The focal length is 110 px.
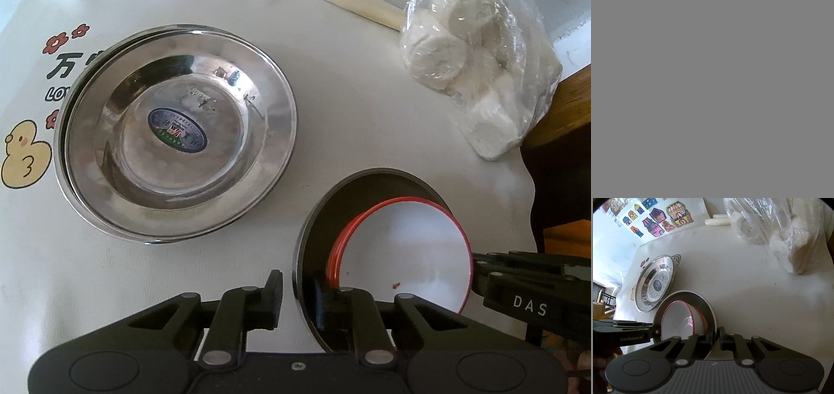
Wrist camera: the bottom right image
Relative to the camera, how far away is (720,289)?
0.218m

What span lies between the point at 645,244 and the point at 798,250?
59.7cm

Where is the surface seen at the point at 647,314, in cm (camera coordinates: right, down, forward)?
(-19.3, 3.6, 27.5)

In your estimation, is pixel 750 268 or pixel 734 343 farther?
pixel 750 268

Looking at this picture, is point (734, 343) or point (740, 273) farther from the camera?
point (740, 273)

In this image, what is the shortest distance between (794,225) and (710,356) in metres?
0.248

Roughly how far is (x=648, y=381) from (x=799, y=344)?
0.671 ft

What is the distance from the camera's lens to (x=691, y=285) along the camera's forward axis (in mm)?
246

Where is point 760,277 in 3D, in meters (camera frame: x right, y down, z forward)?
(0.087, -0.045, 0.195)

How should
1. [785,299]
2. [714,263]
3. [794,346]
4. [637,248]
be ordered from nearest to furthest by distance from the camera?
[794,346], [785,299], [714,263], [637,248]

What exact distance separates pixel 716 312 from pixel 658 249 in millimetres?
346

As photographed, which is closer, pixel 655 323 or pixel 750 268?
pixel 655 323

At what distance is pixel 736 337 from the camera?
93 mm

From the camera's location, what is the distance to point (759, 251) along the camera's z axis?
21.1 centimetres

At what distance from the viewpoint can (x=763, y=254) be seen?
0.674 ft

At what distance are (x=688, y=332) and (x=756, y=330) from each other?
0.357ft

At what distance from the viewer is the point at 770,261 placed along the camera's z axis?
196 mm

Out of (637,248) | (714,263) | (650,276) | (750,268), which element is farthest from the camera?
(637,248)

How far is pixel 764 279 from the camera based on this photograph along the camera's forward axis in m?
0.191

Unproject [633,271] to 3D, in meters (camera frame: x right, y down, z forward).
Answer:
(-0.371, -0.134, 0.393)

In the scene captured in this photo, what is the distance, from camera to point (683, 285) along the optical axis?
0.256m

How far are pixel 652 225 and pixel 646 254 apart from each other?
0.132 m

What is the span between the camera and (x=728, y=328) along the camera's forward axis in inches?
7.51
